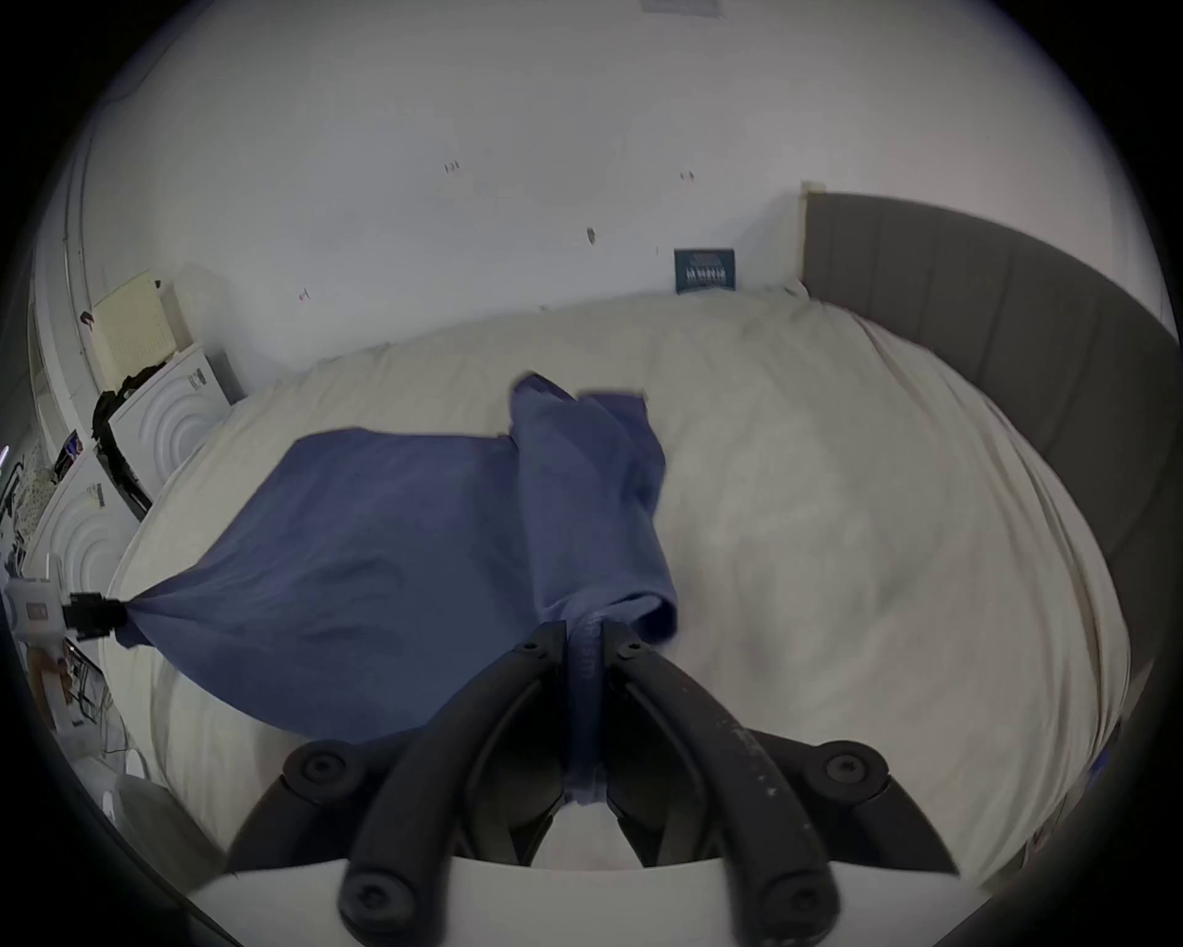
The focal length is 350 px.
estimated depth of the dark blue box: 85.3 centimeters
